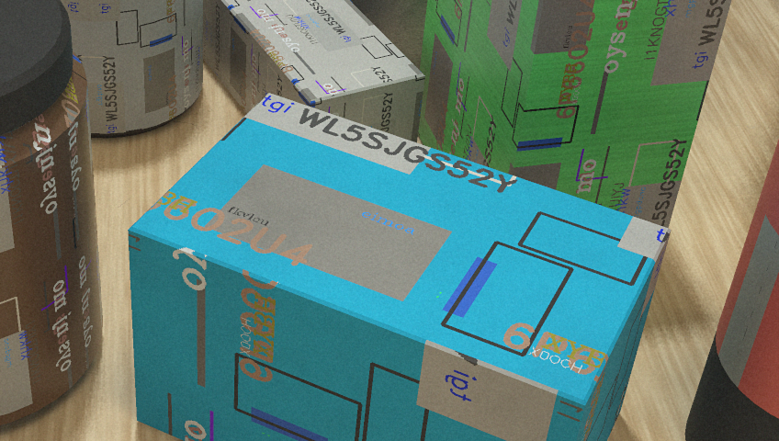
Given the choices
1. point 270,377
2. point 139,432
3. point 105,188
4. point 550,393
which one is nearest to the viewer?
point 550,393

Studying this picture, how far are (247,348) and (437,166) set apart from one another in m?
0.076

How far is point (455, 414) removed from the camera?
33.7 centimetres

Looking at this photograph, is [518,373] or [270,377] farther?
[270,377]

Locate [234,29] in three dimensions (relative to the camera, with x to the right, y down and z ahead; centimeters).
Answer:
(-5.9, -7.3, 51.4)

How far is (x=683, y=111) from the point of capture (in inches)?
17.10

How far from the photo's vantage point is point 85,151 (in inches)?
14.43

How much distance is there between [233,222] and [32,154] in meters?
0.054

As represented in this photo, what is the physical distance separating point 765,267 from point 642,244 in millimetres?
33

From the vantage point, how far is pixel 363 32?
50.7 centimetres

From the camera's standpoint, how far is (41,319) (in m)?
0.372

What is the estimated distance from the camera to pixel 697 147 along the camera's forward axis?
1.754 ft

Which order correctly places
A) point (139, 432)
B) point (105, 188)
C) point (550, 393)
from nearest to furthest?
point (550, 393) < point (139, 432) < point (105, 188)

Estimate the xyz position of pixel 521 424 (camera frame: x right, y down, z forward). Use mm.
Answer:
(32, 50, 329)

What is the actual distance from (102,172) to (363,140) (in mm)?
139

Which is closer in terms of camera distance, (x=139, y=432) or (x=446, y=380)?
(x=446, y=380)

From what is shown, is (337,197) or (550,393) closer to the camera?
(550,393)

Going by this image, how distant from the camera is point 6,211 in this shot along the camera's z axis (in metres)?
0.342

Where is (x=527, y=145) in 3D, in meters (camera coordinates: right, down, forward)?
(0.044, -0.024, 0.425)

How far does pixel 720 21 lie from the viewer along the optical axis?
41.5cm

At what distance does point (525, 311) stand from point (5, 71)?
14.2 centimetres

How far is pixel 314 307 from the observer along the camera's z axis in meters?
0.338

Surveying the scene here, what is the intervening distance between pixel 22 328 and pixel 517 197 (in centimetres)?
14.1
